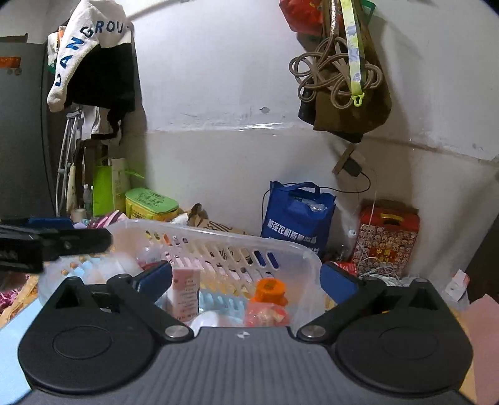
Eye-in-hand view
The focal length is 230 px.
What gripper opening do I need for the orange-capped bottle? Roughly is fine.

0.03 m

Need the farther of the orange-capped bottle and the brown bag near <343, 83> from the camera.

I think the brown bag.

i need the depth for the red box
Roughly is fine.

The camera is 0.79 m from the red box.

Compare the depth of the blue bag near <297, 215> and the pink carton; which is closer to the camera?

The pink carton is closer.

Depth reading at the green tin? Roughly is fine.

Roughly 1.06 m from the viewpoint.

